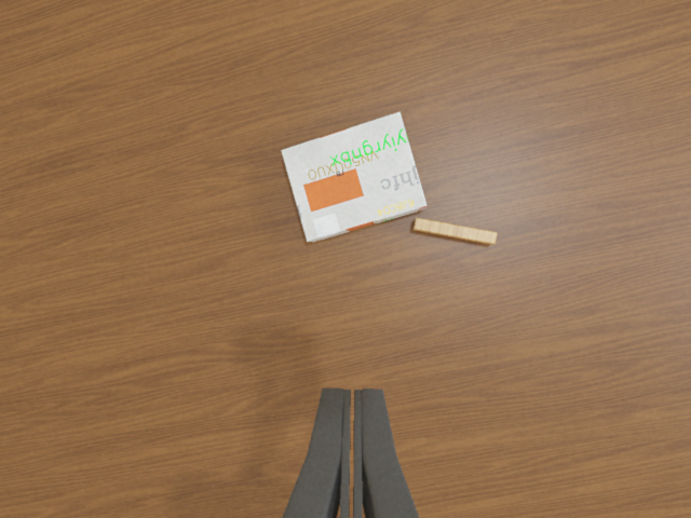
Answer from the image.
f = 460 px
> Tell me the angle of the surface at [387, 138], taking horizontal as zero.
0°
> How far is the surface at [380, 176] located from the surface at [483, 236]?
9.2 cm
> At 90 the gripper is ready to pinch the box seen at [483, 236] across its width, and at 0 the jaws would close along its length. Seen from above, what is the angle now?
10°
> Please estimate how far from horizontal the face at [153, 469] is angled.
0°
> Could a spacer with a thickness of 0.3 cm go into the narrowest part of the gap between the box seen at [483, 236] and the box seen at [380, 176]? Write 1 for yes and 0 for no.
1
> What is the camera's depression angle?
82°
